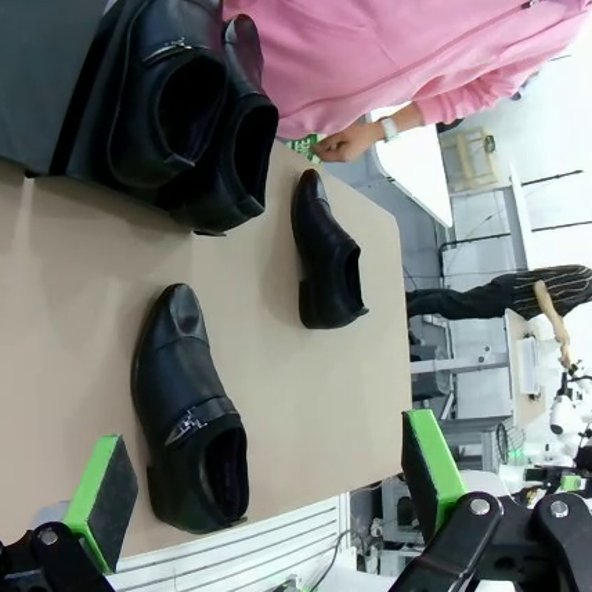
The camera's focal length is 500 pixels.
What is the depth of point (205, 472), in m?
0.49
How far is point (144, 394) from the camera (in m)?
0.51
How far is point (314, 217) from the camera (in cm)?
79.3
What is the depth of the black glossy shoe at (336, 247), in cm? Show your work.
Real size ≈ 9.6 cm
Edge pixels: (299, 252), (357, 245)
Size in pixels = √((357 − 299)² + (252 − 245)²) = 58 px
Distance = focal length × real size ÷ size in pixels = 500 × 9.6 ÷ 58 = 82.8 cm
